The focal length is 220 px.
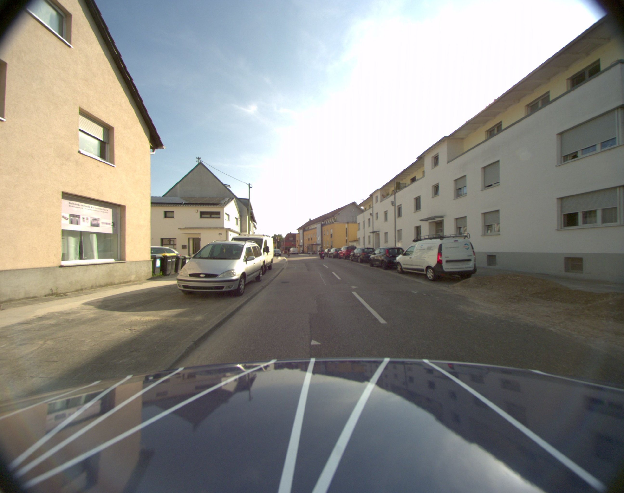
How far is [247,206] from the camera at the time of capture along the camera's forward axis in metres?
30.0

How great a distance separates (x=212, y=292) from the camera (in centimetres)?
587

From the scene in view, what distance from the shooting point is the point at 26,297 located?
17.8 ft

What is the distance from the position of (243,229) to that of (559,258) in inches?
1137

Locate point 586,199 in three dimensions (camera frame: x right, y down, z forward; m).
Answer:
(10.59, -1.91, 8.51)

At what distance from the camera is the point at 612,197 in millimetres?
7777

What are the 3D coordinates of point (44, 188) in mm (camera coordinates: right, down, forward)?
(-7112, -1594, 5805)

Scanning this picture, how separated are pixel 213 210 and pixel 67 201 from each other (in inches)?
597

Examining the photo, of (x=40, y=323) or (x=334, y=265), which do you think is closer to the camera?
(x=40, y=323)

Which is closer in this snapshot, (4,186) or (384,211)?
(4,186)

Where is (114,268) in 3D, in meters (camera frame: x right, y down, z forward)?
(-7.07, 0.69, 7.80)

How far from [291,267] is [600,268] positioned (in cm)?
1606

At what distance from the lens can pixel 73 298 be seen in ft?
21.2

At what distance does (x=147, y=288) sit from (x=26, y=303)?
299cm

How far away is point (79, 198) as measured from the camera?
666 centimetres

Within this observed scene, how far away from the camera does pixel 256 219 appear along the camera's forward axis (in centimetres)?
3750

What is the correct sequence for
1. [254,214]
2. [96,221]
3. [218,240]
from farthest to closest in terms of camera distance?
[254,214]
[218,240]
[96,221]

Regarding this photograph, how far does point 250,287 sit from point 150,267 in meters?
4.70

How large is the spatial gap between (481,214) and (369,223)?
22.3 meters

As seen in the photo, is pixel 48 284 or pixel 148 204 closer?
pixel 48 284

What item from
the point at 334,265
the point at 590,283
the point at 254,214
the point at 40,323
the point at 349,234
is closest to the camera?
the point at 40,323

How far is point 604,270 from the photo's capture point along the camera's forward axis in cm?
789

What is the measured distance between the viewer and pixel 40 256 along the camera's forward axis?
573 centimetres
